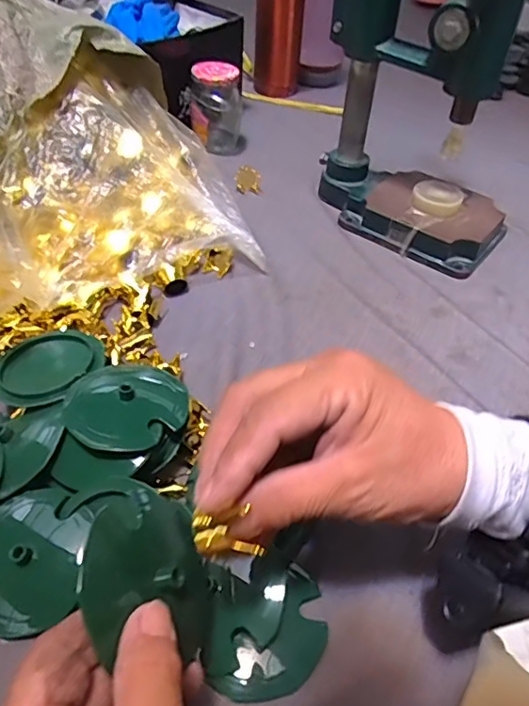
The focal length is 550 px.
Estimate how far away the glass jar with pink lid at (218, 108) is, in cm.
68.5
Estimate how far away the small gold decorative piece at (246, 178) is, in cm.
63.2
